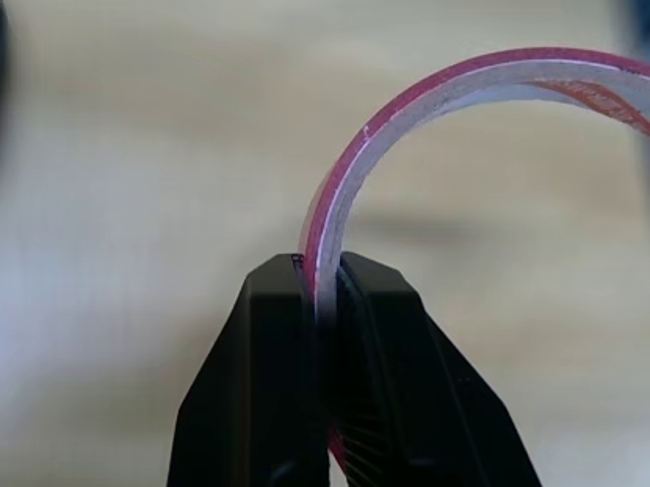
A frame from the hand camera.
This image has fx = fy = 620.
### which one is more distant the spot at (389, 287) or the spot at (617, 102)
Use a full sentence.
Between the spot at (389, 287) and the spot at (617, 102), the more distant from the lens is the spot at (617, 102).

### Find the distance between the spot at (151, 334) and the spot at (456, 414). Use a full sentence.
Measured point to point, the spot at (151, 334) and the spot at (456, 414) are 90 mm apart.

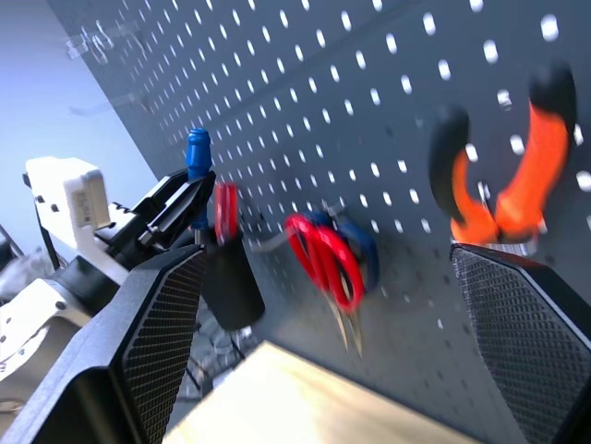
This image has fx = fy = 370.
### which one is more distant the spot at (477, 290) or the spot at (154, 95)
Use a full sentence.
Between the spot at (477, 290) and the spot at (154, 95), the more distant from the lens is the spot at (154, 95).

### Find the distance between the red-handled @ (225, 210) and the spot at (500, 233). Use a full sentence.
Measured point to point, the red-handled @ (225, 210) and the spot at (500, 233) are 270 mm apart.

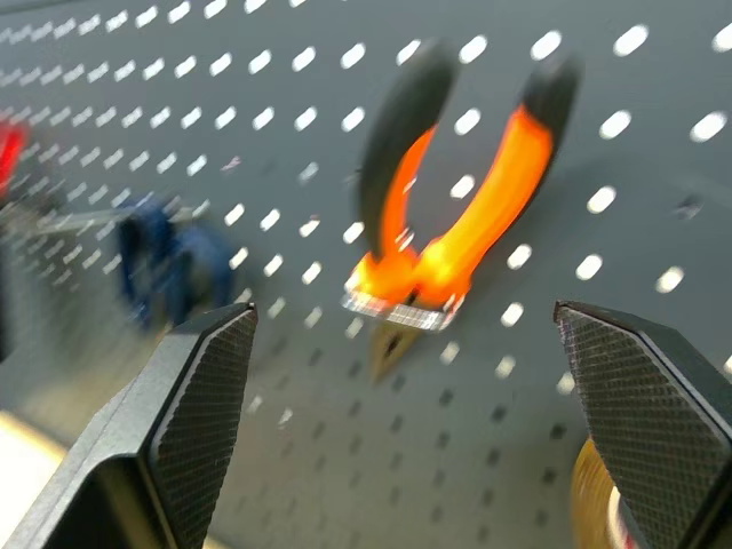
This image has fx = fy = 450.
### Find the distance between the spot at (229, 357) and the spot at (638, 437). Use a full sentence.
Measured point to point, the spot at (229, 357) and the spot at (638, 437) are 74 mm apart.

